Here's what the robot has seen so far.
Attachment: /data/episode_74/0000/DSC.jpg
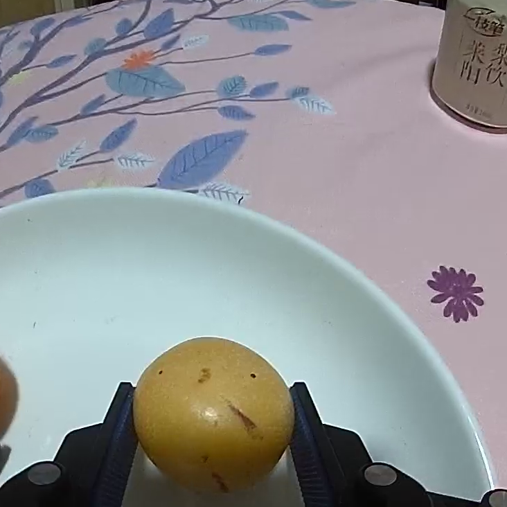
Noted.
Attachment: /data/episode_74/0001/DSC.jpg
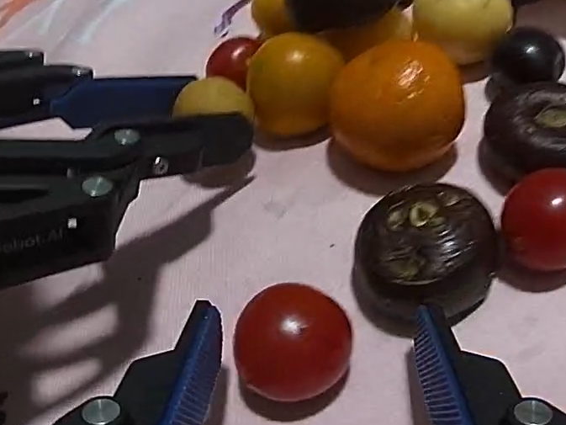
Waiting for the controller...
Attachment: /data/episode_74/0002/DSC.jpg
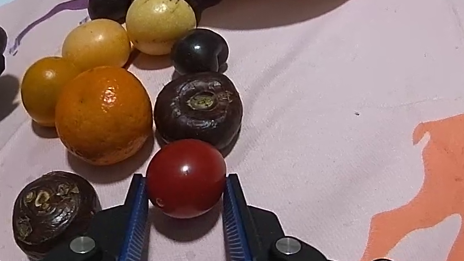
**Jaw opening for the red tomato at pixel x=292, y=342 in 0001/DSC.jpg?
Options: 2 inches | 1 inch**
1 inch

